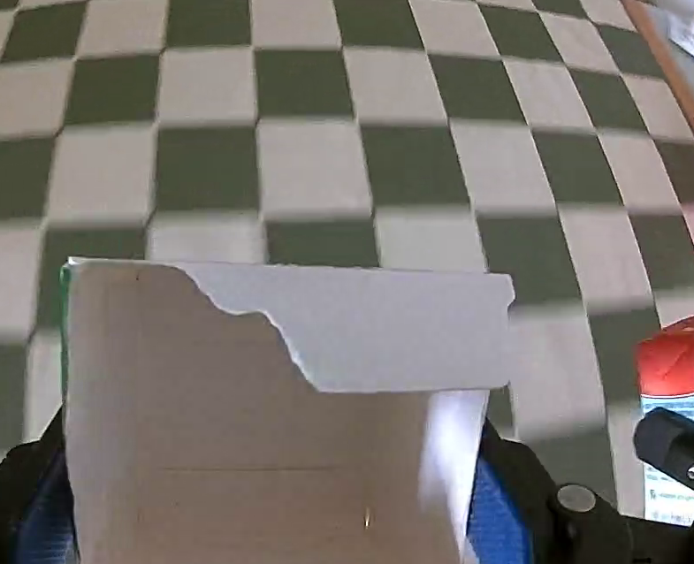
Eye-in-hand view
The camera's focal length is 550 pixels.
Query: Who's closer to the camera, point (332, 362) or point (194, 84)?
Options: point (194, 84) | point (332, 362)
Result: point (332, 362)
Query: Of point (453, 513) and point (609, 174), which has the smaller depth?
Options: point (609, 174) | point (453, 513)
Result: point (453, 513)
Query: What's the camera depth reading for point (375, 60)?
Options: 44.3 cm | 22.0 cm | 89.0 cm | 179.0 cm
Result: 44.3 cm
